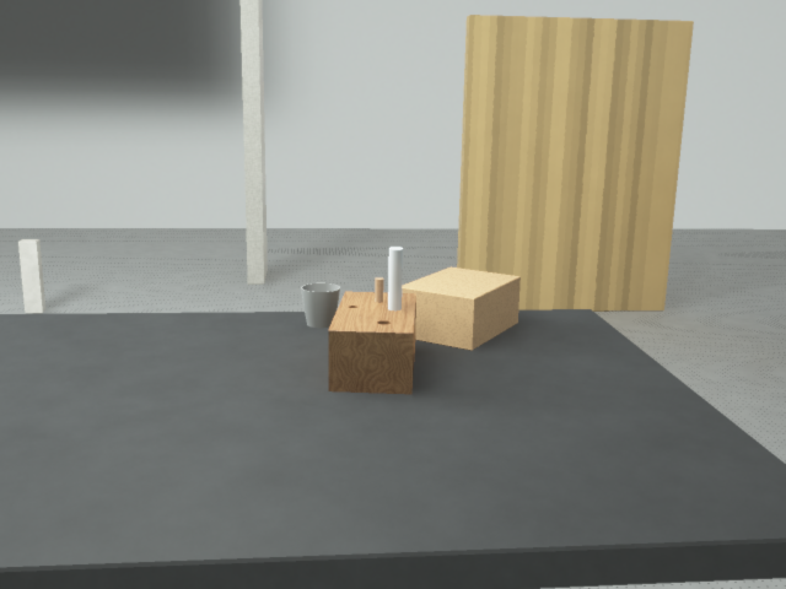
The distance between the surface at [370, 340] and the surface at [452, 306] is 17.3 cm.
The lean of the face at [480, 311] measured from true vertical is 0 degrees.
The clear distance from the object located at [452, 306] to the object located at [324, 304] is 8.1 cm.
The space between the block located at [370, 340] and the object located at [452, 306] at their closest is 1.9 cm.
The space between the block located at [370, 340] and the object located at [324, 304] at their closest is 6.1 cm.
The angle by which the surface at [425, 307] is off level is 90 degrees.
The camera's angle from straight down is 76 degrees.
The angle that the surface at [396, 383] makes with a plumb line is 0 degrees.
